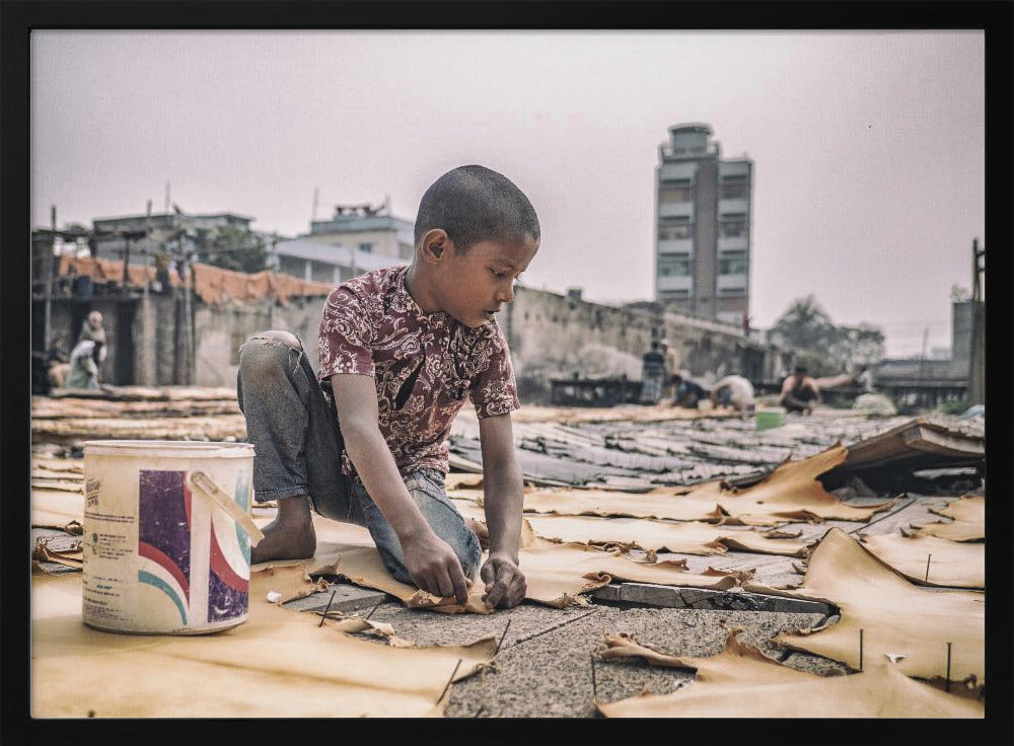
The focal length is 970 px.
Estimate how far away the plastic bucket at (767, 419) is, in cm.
624.2
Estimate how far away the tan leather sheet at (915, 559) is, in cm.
222.5
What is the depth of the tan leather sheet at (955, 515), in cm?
269.3
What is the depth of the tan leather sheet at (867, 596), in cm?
157.9
